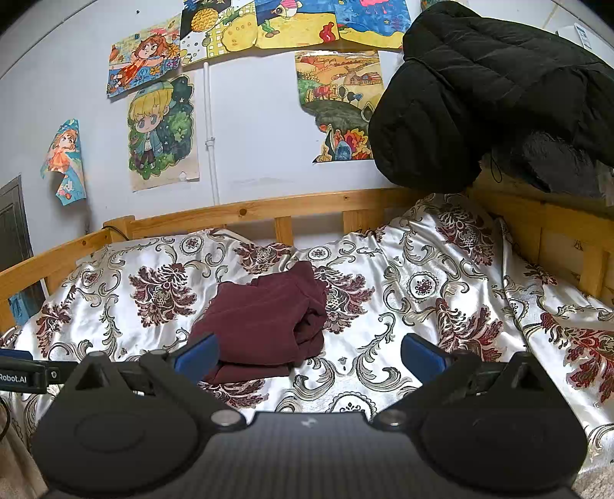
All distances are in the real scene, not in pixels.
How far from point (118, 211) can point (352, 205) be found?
2.559 feet

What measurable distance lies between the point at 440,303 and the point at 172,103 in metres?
0.910

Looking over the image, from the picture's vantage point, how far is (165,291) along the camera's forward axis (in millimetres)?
575

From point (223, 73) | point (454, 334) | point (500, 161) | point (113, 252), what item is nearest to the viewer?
point (454, 334)

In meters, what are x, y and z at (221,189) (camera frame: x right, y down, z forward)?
(-0.268, -0.234, 0.817)

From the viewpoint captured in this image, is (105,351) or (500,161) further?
(500,161)

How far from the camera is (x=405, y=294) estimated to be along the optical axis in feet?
1.692

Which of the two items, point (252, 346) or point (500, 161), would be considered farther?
point (500, 161)

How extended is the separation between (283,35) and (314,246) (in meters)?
0.669

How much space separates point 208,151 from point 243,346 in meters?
0.641

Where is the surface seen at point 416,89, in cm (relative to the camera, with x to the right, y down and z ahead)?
(20.3, -34.0, 44.5)

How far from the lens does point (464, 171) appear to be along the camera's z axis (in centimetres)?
49.4

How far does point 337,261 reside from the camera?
669 millimetres

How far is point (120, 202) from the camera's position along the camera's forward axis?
806 mm

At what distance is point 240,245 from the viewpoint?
0.767 m

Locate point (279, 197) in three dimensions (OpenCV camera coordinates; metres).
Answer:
(-0.085, -0.189, 0.766)

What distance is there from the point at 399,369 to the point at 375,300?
0.576 feet

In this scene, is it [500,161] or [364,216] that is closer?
[500,161]

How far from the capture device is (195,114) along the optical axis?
2.419 ft

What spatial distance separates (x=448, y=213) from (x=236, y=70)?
0.726 m

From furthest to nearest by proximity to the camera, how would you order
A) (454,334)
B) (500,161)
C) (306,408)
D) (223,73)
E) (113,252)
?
1. (223,73)
2. (113,252)
3. (500,161)
4. (454,334)
5. (306,408)

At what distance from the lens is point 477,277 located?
446 mm

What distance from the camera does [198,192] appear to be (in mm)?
815
